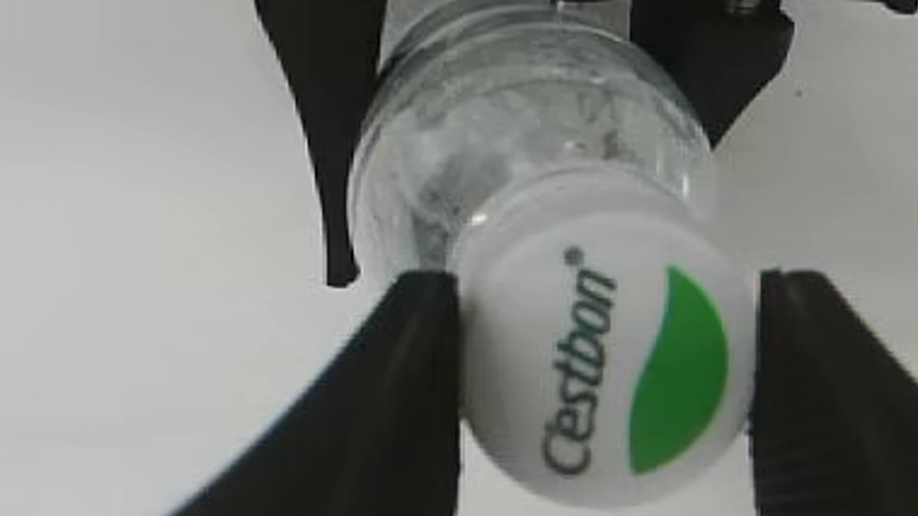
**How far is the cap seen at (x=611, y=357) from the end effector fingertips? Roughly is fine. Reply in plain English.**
From the end effector fingertips to the cap seen at (x=611, y=357) it is 0.02 metres.

